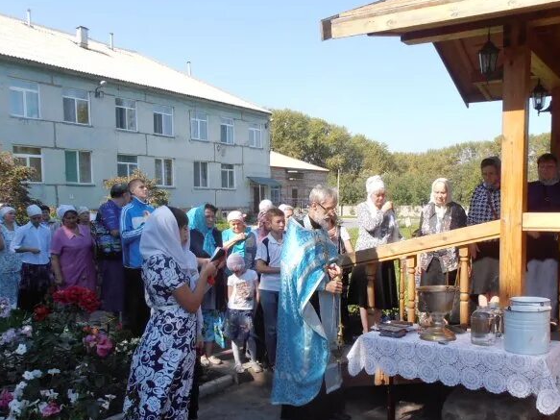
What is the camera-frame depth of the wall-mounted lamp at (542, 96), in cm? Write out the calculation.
Edge pixels: (539, 79), (545, 112)
Physical span across the view ≈ 37.2 cm
Apparent span = √((545 - 539)² + (112 - 79)²) = 34 px
Focal length ≈ 580 px
Depth = focal length · physical span / apparent span = 580 · 37.2 / 34 = 634.6 cm
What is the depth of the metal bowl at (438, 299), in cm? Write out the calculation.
Edge pixels: (418, 298), (458, 298)
Physical span across the view ≈ 28.2 cm
Apparent span = 458 - 418 = 40 px
Depth = focal length · physical span / apparent span = 580 · 28.2 / 40 = 408.9 cm
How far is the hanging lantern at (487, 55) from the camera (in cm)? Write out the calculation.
Edge pixels: (489, 32), (485, 79)
Physical span across the view ≈ 38.2 cm
Apparent span = √((489 - 485)² + (79 - 32)²) = 47 px
Depth = focal length · physical span / apparent span = 580 · 38.2 / 47 = 471.4 cm
